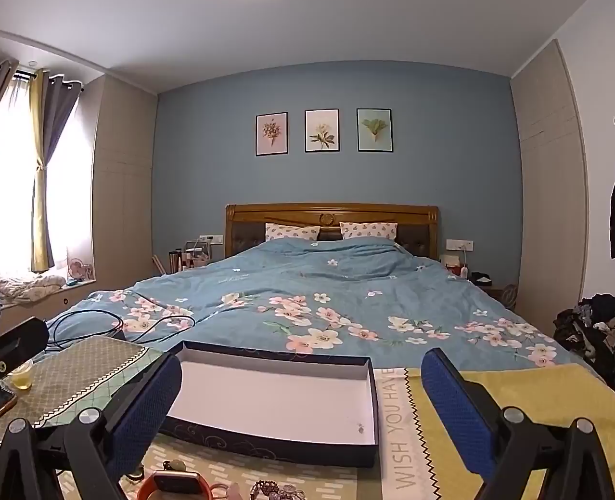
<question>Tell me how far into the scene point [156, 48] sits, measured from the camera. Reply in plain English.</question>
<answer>From where the picture was taken, point [156, 48] is about 180.9 cm away.</answer>
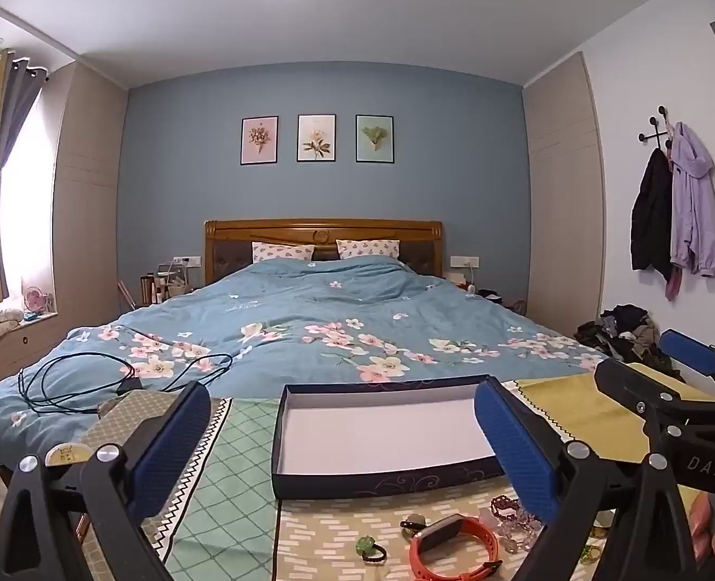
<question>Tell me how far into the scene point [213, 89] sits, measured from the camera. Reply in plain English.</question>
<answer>From where the picture was taken, point [213, 89] is about 221.8 cm away.</answer>
